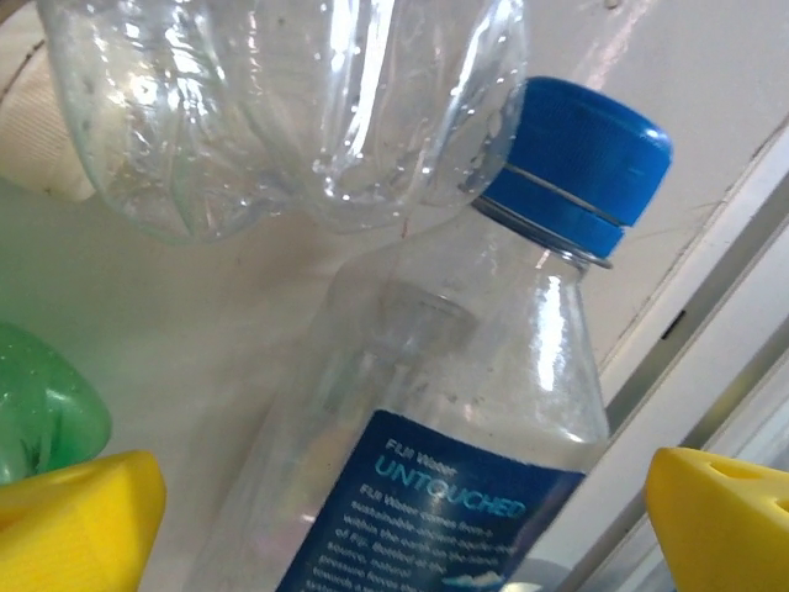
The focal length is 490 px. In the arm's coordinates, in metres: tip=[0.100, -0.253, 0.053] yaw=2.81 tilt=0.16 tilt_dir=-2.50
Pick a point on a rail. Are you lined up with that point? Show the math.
Rail: at (703, 345)
Spot straight below the gripper: (403, 475)
Gap right in the picture: about 0.089 m
Gap up in the picture: about 0.004 m
Picture right, in the arm's axes = (cos(yaw), sin(yaw)) = (cos(2.81), sin(2.81)) = (-0.946, 0.326)
Picture up, in the arm's axes = (-sin(yaw), cos(yaw)) = (-0.326, -0.946)
Move = gap right * picture right + gap up * picture up = 0.089 * (-0.946, 0.326) + 0.004 * (-0.326, -0.946) = (-0.085, 0.025) m
Goal = tip + move = (0.100, -0.253) + (-0.085, 0.025) = (0.015, -0.228) m
Distance to move = sqrt((-0.085)^2 + 0.025^2) = 0.089 m
Lined up (within 0.02 m)? 0.089 >= 0.02, so no
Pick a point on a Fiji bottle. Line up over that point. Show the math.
Fiji bottle: at (469, 407)
Spot straight below the gripper: (403, 475)
Gap right in the picture: about 0.009 m
Gap up in the picture: about 0.024 m
Picture right, in the arm's axes = (cos(yaw), sin(yaw)) = (cos(2.81), sin(2.81)) = (-0.946, 0.326)
Picture up, in the arm's axes = (-sin(yaw), cos(yaw)) = (-0.326, -0.946)
Move = gap right * picture right + gap up * picture up = 0.009 * (-0.946, 0.326) + 0.024 * (-0.326, -0.946) = (-0.016, -0.020) m
Goal = tip + move = (0.100, -0.253) + (-0.016, -0.020) = (0.084, -0.273) m
Distance to move = sqrt((-0.016)^2 + (-0.020)^2) = 0.026 m
Lined up to begin with (within 0.02 m)? 0.026 >= 0.02, so no
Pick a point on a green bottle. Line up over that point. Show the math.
Green bottle: at (37, 413)
Spot straight below the gripper: (403, 475)
Gap right in the picture: about -0.079 m
Gap up in the picture: about 0.006 m
Picture right, in the arm's axes = (cos(yaw), sin(yaw)) = (cos(2.81), sin(2.81)) = (-0.946, 0.326)
Picture up, in the arm's axes = (-sin(yaw), cos(yaw)) = (-0.326, -0.946)
Move = gap right * picture right + gap up * picture up = -0.079 * (-0.946, 0.326) + 0.006 * (-0.326, -0.946) = (0.073, -0.031) m
Goal = tip + move = (0.100, -0.253) + (0.073, -0.031) = (0.173, -0.284) m
Distance to move = sqrt(0.073^2 + (-0.031)^2) = 0.079 m
Lined up to begin with (within 0.02 m)? 0.079 >= 0.02, so no
